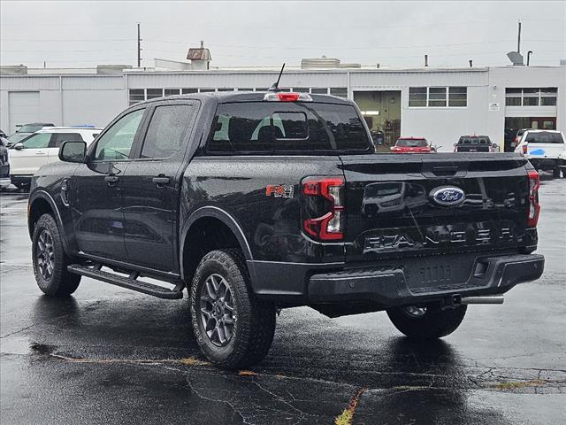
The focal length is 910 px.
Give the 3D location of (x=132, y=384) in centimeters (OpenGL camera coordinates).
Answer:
(-98, -112, -594)

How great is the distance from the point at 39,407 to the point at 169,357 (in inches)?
53.8

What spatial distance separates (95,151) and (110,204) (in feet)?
2.30

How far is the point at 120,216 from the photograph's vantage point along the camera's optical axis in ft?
24.9

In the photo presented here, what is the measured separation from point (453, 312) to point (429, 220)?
1.47m

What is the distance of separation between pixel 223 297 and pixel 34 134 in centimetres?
2073

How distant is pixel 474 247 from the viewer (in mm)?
6043

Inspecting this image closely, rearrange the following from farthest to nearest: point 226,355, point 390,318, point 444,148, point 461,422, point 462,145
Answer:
point 444,148 → point 462,145 → point 390,318 → point 226,355 → point 461,422

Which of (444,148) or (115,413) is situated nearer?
(115,413)

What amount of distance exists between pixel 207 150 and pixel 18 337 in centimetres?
221

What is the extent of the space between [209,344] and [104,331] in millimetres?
1515

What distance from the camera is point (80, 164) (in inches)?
329

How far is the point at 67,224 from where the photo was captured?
8.60m

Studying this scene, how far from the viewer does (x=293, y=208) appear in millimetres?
5648

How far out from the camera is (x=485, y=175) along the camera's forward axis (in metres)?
6.09

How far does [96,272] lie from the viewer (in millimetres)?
8086

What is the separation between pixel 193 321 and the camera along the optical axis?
21.8 feet

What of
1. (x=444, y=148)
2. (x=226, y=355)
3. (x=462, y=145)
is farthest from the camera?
(x=444, y=148)

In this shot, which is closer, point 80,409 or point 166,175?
point 80,409

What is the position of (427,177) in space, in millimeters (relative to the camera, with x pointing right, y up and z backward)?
(926, 224, -5836)

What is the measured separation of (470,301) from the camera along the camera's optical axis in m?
5.98

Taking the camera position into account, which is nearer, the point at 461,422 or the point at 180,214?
the point at 461,422

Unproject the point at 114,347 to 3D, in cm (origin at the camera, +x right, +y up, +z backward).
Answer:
(-129, -104, -700)
